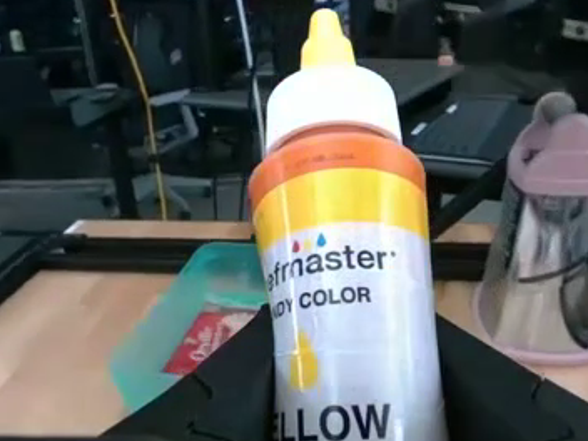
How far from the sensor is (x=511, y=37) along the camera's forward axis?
0.39 meters

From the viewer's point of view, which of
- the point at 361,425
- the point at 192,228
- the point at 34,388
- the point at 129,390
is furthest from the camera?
the point at 192,228

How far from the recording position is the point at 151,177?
2851mm

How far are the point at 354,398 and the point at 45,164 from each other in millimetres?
3991

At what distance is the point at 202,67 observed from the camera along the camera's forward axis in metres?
2.97

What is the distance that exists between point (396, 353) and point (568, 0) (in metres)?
0.37

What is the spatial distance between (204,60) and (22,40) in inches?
55.50

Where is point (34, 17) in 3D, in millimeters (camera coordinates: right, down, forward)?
(-1650, -1288, 3456)

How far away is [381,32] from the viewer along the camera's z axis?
0.45m

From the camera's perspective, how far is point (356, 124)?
9.6 centimetres

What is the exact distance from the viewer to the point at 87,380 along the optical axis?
0.56 m

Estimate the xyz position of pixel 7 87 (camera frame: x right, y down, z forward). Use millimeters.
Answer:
(-1190, -551, 2253)

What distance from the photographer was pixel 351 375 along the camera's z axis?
77 millimetres

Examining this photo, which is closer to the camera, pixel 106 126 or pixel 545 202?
pixel 545 202

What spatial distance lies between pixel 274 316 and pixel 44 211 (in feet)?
11.78

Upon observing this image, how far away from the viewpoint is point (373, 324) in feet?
0.26

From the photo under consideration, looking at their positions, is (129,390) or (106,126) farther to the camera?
(106,126)

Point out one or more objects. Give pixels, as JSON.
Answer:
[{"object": "pink-topped clear bottle", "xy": [555, 233]}]
